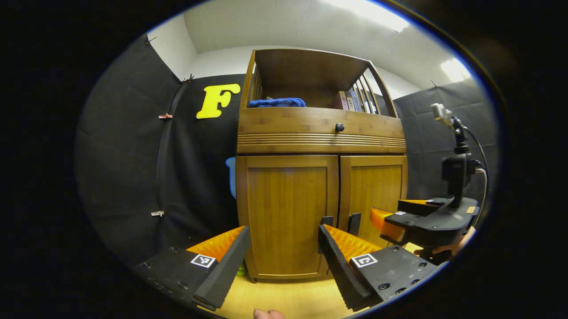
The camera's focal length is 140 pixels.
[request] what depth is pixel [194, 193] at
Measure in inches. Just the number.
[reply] 27.9
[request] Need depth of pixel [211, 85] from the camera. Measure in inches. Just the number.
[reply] 30.3
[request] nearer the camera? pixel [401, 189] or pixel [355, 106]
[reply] pixel [401, 189]
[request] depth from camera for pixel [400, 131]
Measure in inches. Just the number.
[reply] 13.5
